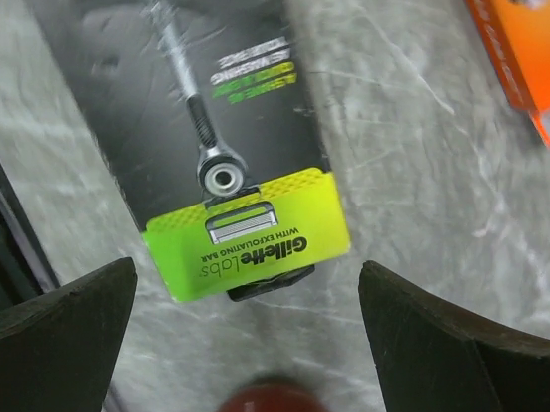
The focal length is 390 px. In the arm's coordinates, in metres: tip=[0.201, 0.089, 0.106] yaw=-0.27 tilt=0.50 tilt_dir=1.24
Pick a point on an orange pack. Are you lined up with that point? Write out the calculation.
Orange pack: pixel (522, 17)
Going straight down, the gripper lands at: (245, 223)
Offset right in the picture ~ 0.134 m
Offset up in the picture ~ 0.093 m
Picture right, in the arm's axes = (cos(yaw), sin(yaw)) = (cos(-0.27), sin(-0.27)) = (0.964, -0.267)
Picture up, in the arm's axes = (-sin(yaw), cos(yaw)) = (0.267, 0.964)
Move = offset right * picture right + offset up * picture up = 0.134 * (0.964, -0.267) + 0.093 * (0.267, 0.964) = (0.154, 0.054) m
New position = tip + move = (0.201, 0.089) + (0.154, 0.054) = (0.355, 0.143) m
Length of the move = sqrt(0.154**2 + 0.054**2) = 0.163 m
Lined up (within 0.02 m)? 0.163 >= 0.02, so no
